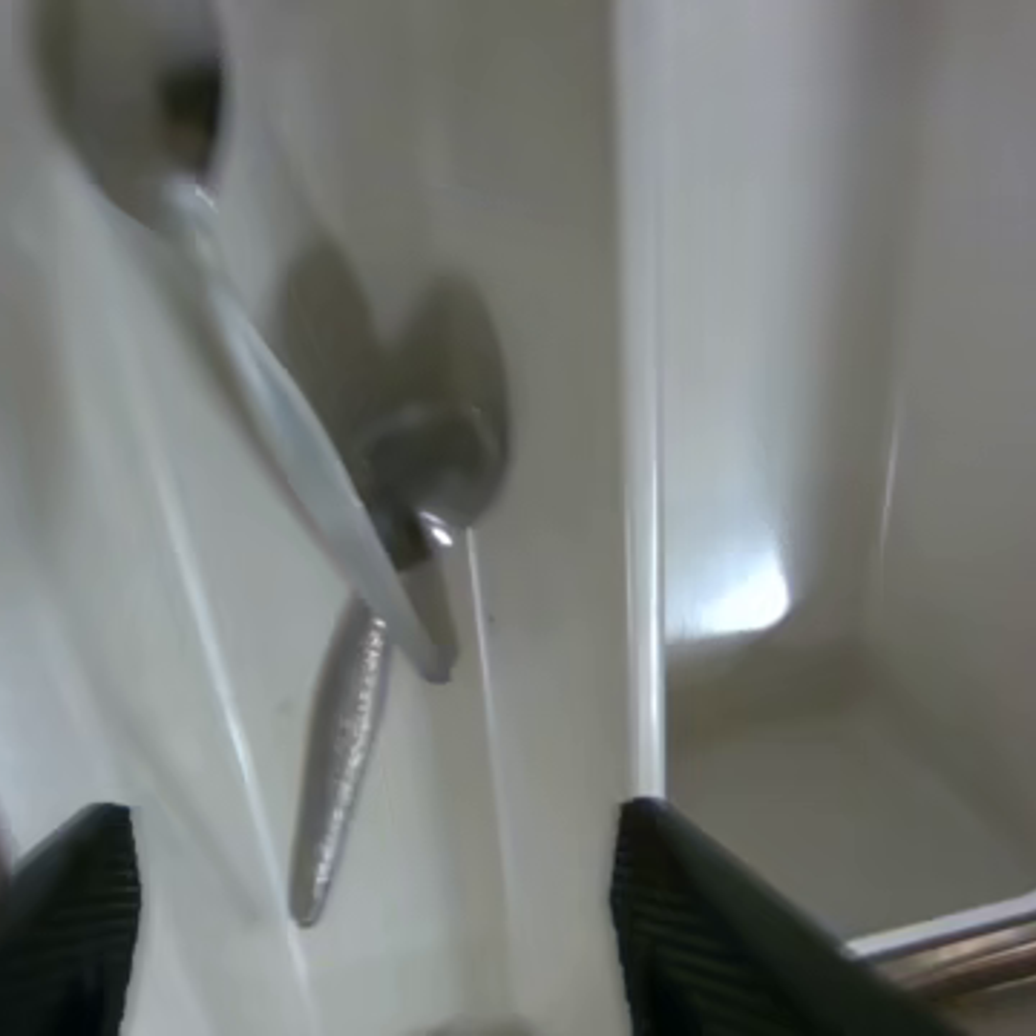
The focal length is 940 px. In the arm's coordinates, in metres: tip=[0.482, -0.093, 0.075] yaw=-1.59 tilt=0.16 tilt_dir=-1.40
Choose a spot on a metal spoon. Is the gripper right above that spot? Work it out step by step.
Metal spoon: pixel (433, 456)
Going straight down, the gripper lands at: (308, 525)
Error right in the picture ≈ 0.021 m
Error up in the picture ≈ 0.014 m
Picture right, in the arm's axes = (cos(yaw), sin(yaw)) = (cos(-1.59), sin(-1.59)) = (-0.019, -1.000)
Picture up, in the arm's axes = (-sin(yaw), cos(yaw)) = (1.000, -0.019)
Move = error right · picture right + error up · picture up = 0.021 · (-0.019, -1.000) + 0.014 · (1.000, -0.019) = (0.014, -0.021) m
Goal = tip + move = (0.482, -0.093) + (0.014, -0.021) = (0.496, -0.114) m
Distance to move = √(0.014² + (-0.021)²) = 0.025 m
Lined up (within 0.02 m)? 0.025 ≥ 0.02, so no
